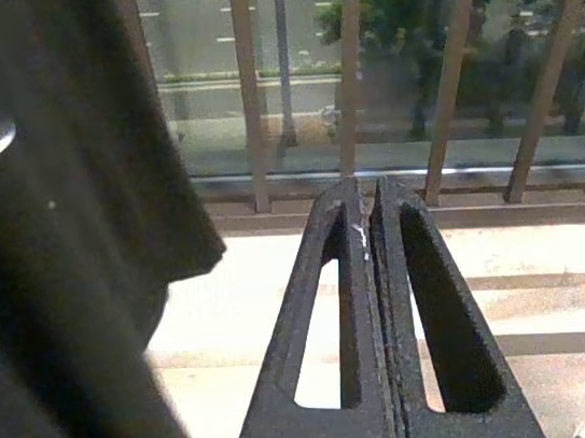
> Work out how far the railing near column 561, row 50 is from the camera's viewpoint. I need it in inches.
Estimated at 34in.
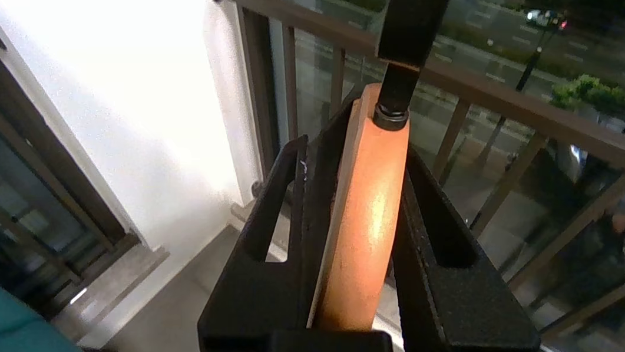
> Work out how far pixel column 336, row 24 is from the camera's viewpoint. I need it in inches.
Estimated at 28in.
